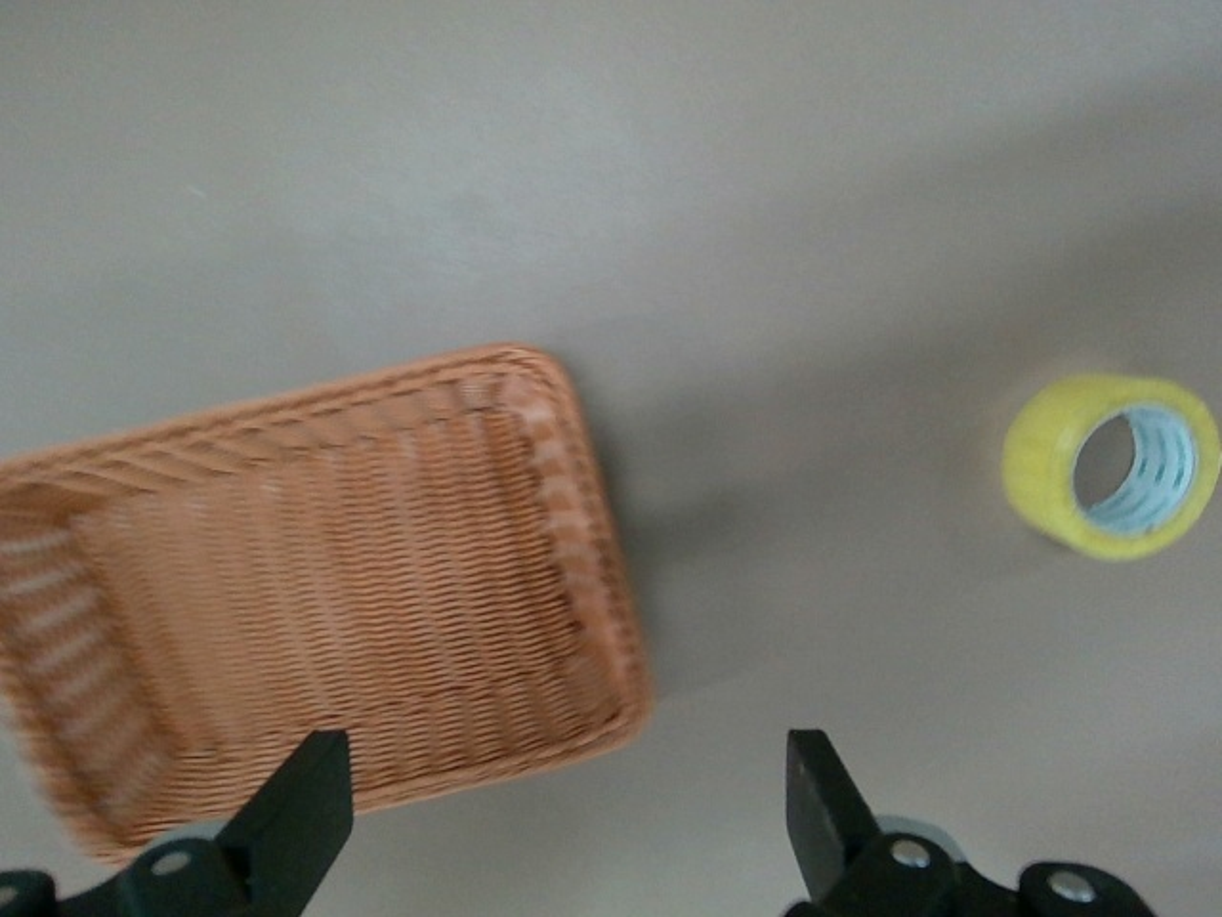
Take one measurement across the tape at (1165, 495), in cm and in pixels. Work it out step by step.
True span ~ 11.1 cm
Edges: (1103, 559), (1119, 376)
Apparent span = sqrt((1119 - 1103)**2 + (559 - 376)**2) = 184 px
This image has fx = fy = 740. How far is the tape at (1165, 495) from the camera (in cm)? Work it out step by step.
Distance from the camera = focal length * true span / apparent span = 740 * 11.1 / 184 = 44.6 cm
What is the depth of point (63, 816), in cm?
41.7
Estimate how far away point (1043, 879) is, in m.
0.10
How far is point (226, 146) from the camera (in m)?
0.41
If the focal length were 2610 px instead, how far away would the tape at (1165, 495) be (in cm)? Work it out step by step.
Distance from the camera = focal length * true span / apparent span = 2610 * 11.1 / 184 = 157.5 cm
